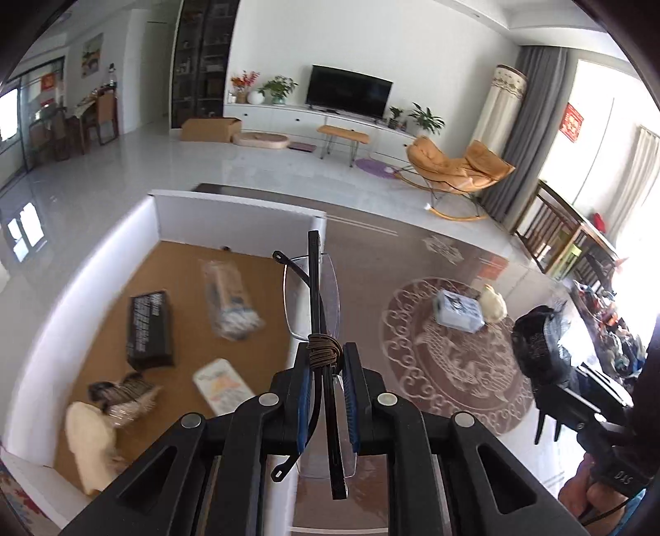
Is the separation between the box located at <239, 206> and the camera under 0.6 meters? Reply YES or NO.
YES
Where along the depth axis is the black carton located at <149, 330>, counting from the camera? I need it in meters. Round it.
around 0.26 meters
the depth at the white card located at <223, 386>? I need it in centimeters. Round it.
around 25 centimeters
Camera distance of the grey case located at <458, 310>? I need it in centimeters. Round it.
around 39 centimeters
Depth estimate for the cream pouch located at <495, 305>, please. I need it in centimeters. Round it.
around 40 centimeters
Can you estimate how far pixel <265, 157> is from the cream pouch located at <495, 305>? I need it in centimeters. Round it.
around 225 centimeters
